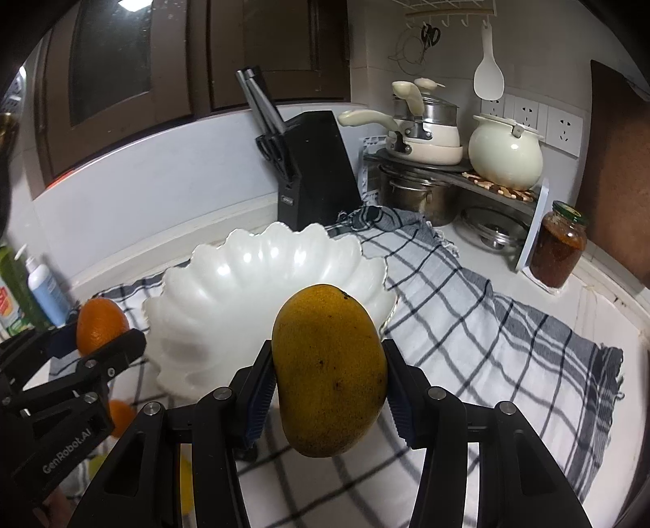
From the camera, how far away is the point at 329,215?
47.6 cm

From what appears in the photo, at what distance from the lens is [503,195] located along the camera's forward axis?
332 millimetres

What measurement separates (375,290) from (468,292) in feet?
0.505

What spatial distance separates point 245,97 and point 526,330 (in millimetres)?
659

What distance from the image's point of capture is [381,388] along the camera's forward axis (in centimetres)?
9.1

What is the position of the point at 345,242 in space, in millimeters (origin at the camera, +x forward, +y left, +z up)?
(332, -22, 49)

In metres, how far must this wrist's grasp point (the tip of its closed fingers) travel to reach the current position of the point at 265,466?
0.145

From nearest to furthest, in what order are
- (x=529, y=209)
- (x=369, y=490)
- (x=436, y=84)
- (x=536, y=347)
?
(x=369, y=490), (x=536, y=347), (x=529, y=209), (x=436, y=84)

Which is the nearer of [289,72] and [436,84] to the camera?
[436,84]

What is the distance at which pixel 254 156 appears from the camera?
44.4 centimetres

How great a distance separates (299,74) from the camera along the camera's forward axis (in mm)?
442

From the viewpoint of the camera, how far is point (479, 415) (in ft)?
0.214

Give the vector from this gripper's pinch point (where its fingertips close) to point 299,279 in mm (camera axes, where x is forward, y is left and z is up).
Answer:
(223, 42, 36)

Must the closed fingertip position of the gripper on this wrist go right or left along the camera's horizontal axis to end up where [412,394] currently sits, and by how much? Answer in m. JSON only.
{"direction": "right", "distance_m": 0.027}

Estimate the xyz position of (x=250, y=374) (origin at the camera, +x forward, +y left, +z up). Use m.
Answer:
(0.090, 0.031, -0.037)

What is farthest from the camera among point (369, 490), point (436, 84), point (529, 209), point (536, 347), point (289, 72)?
point (289, 72)

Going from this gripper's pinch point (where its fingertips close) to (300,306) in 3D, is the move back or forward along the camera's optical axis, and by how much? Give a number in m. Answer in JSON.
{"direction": "back", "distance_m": 0.023}

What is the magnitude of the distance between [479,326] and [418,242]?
0.204 m

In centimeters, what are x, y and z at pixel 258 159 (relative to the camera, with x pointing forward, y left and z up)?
(45.2, 14.1, 24.3)

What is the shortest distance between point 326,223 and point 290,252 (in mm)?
149

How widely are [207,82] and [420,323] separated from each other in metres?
0.583

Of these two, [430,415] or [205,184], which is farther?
[205,184]

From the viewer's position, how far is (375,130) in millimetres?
507

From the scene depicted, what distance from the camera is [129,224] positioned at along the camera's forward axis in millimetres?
357

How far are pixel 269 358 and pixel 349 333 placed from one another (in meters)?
0.037

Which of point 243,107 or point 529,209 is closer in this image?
point 529,209

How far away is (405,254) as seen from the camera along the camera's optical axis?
1.361 feet
